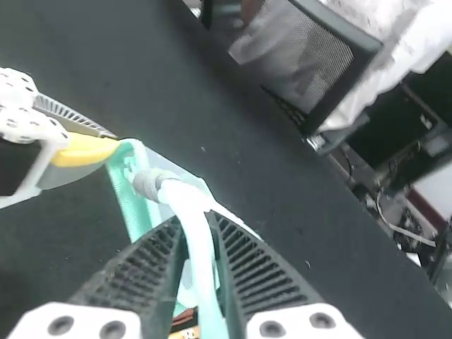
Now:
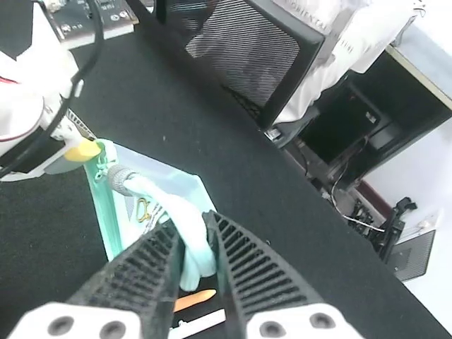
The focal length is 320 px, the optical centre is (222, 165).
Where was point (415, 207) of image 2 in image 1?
out of view
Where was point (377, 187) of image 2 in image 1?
[429, 196]
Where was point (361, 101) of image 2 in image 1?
[416, 103]
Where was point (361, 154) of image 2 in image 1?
[412, 160]
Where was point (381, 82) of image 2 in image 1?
[440, 84]
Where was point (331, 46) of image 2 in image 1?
[390, 48]
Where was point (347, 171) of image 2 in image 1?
[396, 177]
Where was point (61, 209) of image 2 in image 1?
[100, 219]
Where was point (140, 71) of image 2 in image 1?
[183, 78]
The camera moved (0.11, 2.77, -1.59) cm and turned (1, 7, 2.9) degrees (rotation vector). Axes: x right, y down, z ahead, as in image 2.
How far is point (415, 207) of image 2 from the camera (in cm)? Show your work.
Same point in image 1: out of view, so can't triangulate
Depth by eye ~ 212.3 cm
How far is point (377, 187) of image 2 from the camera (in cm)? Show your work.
Same point in image 1: (429, 196)
Lens distortion: small
With the camera's turn undone = (429, 196) rotated by (-1, -7, -2.9) degrees = (379, 190)
Parallax in y = 190 - 187 = 3 px, too small to triangulate
Depth by eye ~ 232.2 cm
